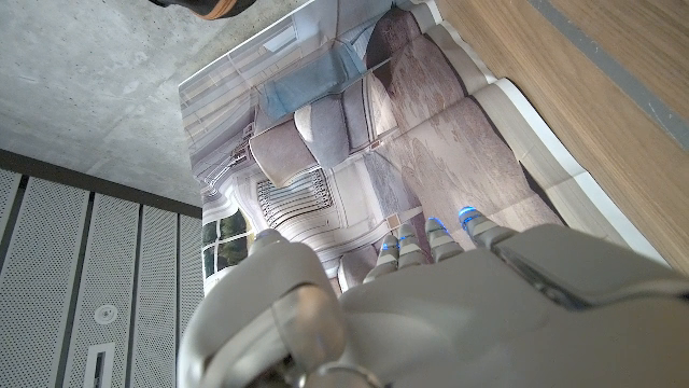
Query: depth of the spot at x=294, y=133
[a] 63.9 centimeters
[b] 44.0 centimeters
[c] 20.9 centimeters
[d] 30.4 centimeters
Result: a
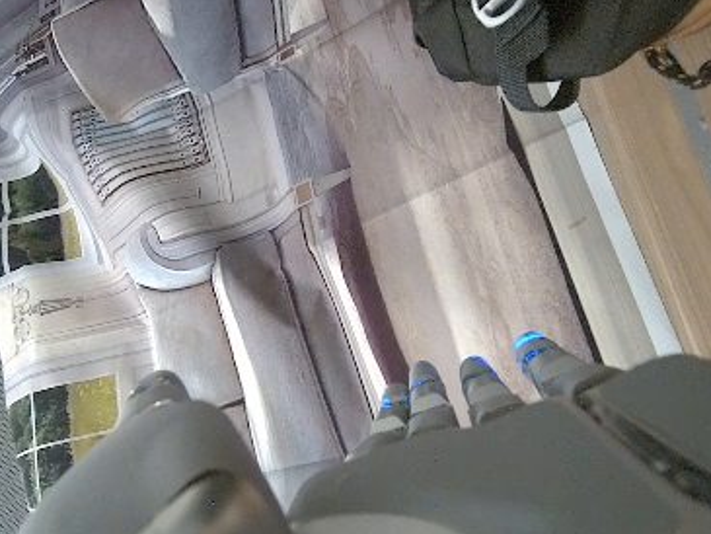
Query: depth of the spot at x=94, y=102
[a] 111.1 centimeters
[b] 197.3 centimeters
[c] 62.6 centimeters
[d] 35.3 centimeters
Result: c
